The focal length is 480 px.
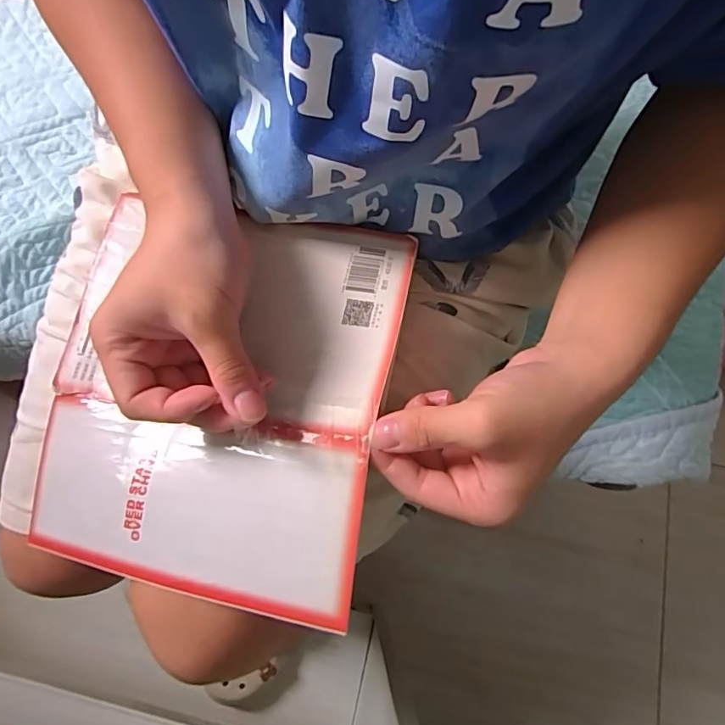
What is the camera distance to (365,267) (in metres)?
0.305

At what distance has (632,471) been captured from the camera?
42.9cm

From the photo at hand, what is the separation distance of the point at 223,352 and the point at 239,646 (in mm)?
165

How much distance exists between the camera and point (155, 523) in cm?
27.1

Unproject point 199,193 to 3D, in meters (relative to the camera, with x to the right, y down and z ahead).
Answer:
(-0.086, -0.089, 0.252)

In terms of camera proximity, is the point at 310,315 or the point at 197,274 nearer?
the point at 197,274

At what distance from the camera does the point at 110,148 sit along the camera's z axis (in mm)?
375

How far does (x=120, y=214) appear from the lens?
0.328 m

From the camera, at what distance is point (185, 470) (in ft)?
0.894

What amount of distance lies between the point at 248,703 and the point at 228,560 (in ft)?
1.950

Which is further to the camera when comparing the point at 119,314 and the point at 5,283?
the point at 5,283

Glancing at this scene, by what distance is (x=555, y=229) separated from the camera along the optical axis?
36.9cm

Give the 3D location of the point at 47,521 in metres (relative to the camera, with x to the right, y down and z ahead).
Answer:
(-0.195, 0.099, 0.297)

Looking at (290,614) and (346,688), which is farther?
(346,688)

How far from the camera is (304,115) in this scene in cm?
23.0

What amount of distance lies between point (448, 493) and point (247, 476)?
109mm

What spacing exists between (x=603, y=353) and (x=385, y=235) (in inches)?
6.07

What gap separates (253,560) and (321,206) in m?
0.204

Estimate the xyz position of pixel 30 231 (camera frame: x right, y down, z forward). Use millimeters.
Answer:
(-315, -124, 454)

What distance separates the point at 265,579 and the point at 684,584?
90.3cm

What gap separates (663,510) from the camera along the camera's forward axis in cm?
88.1

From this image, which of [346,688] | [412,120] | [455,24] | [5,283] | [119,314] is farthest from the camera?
[346,688]

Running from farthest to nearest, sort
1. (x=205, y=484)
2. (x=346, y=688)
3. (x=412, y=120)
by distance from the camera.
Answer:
(x=346, y=688)
(x=205, y=484)
(x=412, y=120)
